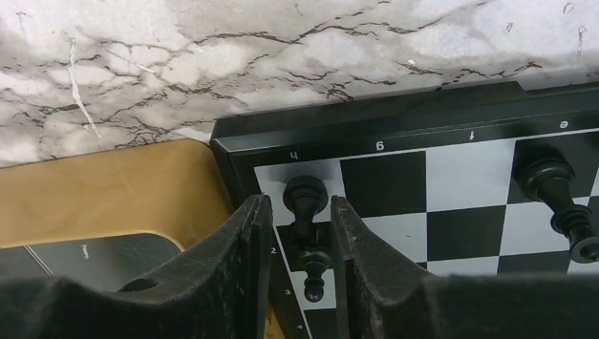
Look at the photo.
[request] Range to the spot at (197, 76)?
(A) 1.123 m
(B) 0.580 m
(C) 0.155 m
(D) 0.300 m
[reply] C
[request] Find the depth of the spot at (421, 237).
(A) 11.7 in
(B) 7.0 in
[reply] B
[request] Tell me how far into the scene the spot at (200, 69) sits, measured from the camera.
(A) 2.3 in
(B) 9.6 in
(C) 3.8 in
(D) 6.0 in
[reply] D
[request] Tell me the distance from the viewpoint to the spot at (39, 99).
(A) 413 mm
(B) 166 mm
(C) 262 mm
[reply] B
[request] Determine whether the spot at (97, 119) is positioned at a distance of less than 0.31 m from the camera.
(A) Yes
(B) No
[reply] A
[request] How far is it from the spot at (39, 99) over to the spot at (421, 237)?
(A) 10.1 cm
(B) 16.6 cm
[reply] B
